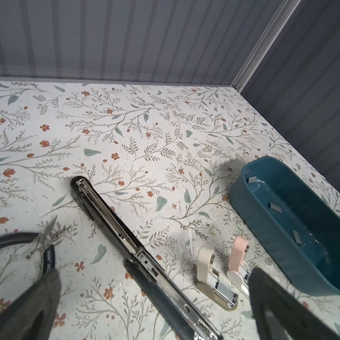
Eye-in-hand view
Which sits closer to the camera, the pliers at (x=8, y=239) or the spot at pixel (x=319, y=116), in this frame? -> Should be the pliers at (x=8, y=239).
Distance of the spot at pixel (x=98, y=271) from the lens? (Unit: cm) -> About 24.8cm.
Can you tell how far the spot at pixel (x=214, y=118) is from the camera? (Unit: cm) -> It's 60.3cm away.
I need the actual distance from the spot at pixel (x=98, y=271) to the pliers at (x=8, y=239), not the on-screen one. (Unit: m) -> About 0.117m.
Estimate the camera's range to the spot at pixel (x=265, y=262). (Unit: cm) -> It's about 36.1cm away.
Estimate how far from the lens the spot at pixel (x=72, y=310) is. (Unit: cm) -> It's roughly 21.5cm from the lens.
